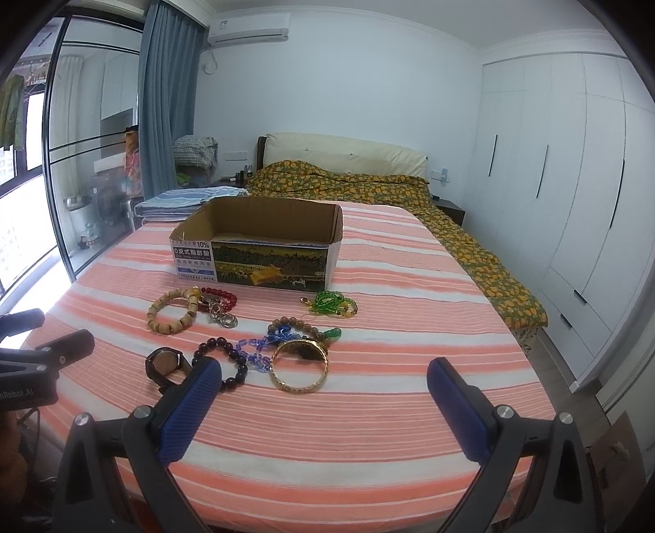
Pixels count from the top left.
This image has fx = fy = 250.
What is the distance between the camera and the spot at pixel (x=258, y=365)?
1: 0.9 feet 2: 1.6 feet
1
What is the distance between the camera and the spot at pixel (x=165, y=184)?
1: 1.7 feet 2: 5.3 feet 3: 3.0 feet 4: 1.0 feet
2
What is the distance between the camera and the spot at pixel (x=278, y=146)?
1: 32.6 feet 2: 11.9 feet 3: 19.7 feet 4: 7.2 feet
4
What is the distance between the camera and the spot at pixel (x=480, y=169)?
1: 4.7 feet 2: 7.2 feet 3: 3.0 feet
2
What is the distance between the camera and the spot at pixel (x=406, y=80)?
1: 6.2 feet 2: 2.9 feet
1
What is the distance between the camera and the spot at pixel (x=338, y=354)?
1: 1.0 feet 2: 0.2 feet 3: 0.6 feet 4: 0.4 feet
1
